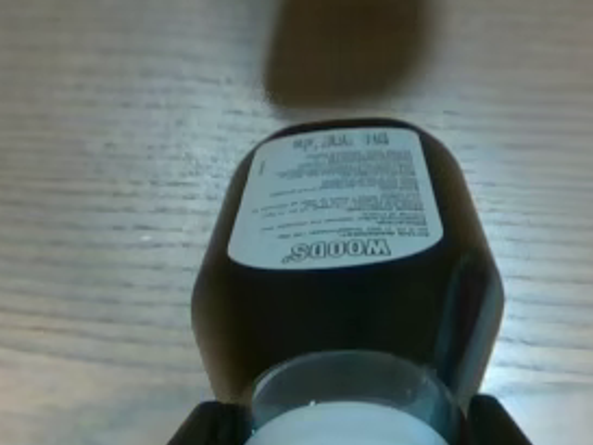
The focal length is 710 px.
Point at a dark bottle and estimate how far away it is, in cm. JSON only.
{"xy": [348, 265], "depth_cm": 10.0}
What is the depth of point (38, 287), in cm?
21.7
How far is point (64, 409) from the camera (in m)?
0.239
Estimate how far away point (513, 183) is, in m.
0.201
